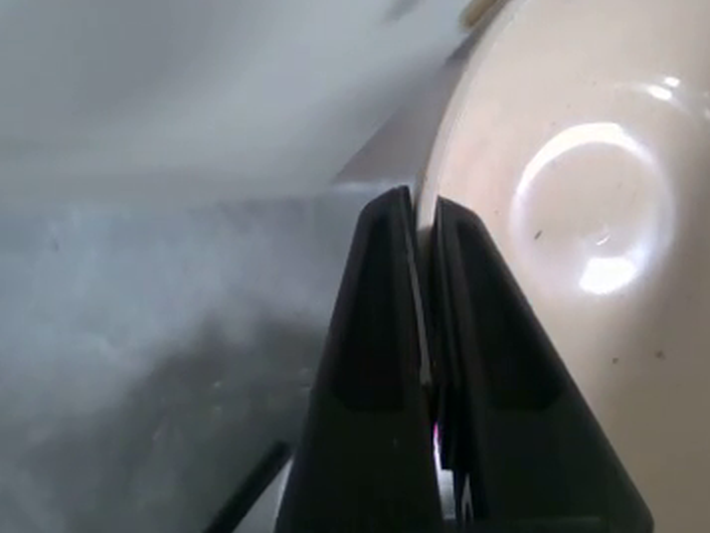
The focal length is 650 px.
please estimate depth for pixel (x=271, y=291)
A rough figure will do. Don't use digits. Thirty-three inches
Give me the depth of pixel (x=181, y=227). A rough figure will do. Don't use digits. Thirty-two inches
I want to know how far pixel (x=313, y=235) is from the camera. A rough figure will do. Don't use digits. Thirty-four inches
How far off is pixel (x=263, y=181) from whoever took this picture? A rough figure will do. Don't use digits. Twenty-six inches
